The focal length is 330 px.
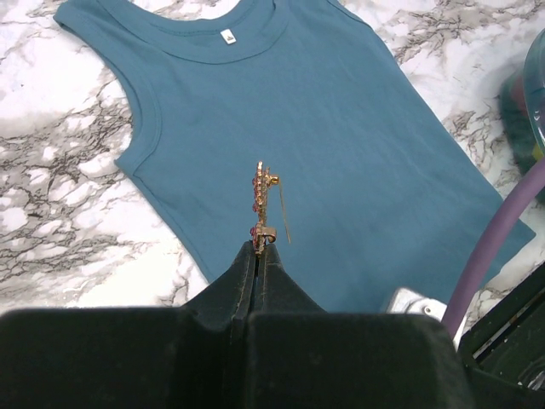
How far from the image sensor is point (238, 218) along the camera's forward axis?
13.62 inches

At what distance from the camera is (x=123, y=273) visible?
316 millimetres

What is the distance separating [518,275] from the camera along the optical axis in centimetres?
40.7

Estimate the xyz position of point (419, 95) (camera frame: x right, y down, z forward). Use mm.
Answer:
(181, -141, 416)

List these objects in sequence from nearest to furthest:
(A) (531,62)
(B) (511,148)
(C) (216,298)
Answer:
1. (C) (216,298)
2. (A) (531,62)
3. (B) (511,148)

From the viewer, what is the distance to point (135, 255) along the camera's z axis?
0.32 meters

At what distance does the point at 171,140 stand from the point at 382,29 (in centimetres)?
30.1

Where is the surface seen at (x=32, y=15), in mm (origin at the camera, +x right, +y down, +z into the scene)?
(-246, -196, 336)

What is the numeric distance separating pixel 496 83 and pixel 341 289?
353mm

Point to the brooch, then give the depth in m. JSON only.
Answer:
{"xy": [262, 204], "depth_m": 0.121}

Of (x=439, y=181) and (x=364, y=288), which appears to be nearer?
(x=364, y=288)

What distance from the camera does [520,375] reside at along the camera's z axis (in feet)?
1.27

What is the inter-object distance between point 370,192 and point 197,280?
0.699ft

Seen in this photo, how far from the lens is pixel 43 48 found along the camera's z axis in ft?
1.09

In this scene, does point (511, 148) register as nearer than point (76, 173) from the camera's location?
No

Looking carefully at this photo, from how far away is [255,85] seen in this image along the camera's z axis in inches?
14.64

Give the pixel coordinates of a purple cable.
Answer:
(490, 243)

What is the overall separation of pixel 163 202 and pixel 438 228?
0.31 metres

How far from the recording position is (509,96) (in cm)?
44.1
